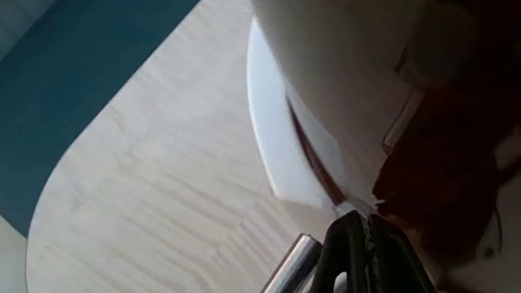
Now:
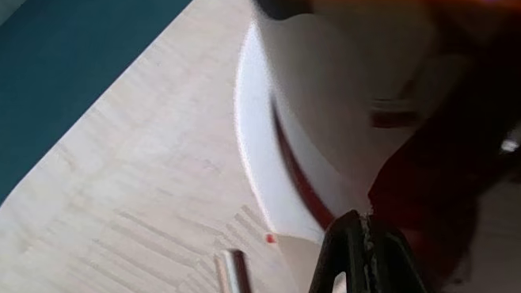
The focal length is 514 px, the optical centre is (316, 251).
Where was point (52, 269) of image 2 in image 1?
[102, 228]
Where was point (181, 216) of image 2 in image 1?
[224, 178]
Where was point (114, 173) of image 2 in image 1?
[161, 135]
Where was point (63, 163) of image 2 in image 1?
[114, 124]
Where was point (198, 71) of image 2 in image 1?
[245, 30]
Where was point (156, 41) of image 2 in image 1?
out of view
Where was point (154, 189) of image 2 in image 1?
[199, 151]
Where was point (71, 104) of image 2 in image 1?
[131, 65]
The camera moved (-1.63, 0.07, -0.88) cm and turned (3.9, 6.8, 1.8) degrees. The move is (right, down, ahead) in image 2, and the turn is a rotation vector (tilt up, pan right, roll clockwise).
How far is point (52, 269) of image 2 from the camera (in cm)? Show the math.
Same point in image 1: (102, 228)
Lens distortion: small
With the camera's turn undone = (102, 228) rotated by (-3.9, -6.8, -1.8) degrees = (26, 271)
Shift in x = 26 - 52 = -26 px
Pixels from centre = 26 - 316 = -290 px
Depth = (focal length * move right - pixels from centre * move ahead) / shift = (514 * (-1.63) - (-290) * (-0.88)) / (-26) = (-837.82 - 255.2) / (-26) = -1093.02 / (-26) = 42.0 cm
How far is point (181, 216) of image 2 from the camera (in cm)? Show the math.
Same point in image 1: (224, 178)
Lens distortion: small
With the camera's turn undone = (224, 178) rotated by (-3.9, -6.8, -1.8) degrees = (158, 216)
Shift in x = 158 - 181 = -23 px
Pixels from centre = 158 - 316 = -158 px
Depth = (focal length * move right - pixels from centre * move ahead) / shift = (514 * (-1.63) - (-158) * (-0.88)) / (-23) = (-837.82 - 139.04) / (-23) = -976.86 / (-23) = 42.5 cm
